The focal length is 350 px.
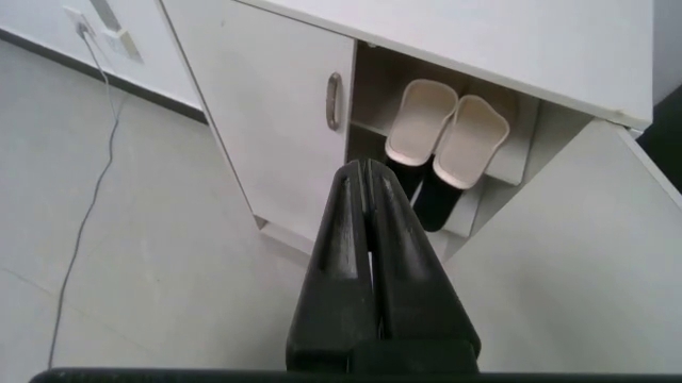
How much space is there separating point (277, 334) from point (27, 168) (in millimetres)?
1294

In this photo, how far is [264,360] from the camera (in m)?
1.050

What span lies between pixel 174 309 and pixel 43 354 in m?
0.406

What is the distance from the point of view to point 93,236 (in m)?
1.272

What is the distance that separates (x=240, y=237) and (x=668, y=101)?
1.175m

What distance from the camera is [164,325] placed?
1.110m

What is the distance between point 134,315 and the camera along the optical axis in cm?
112.8

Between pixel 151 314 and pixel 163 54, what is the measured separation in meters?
0.821

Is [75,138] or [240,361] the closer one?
[240,361]

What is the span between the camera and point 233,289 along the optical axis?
115.8 centimetres

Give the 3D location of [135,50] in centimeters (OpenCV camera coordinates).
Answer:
(-63.2, -43.9, 108.0)

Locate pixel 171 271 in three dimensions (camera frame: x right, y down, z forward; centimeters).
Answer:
(-57.7, 28.2, 119.7)

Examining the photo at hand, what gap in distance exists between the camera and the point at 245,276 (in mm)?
1183

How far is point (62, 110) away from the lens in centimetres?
155.0

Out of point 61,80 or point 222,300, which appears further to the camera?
point 61,80

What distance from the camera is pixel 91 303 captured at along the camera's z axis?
115.0 centimetres

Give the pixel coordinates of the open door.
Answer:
(577, 265)
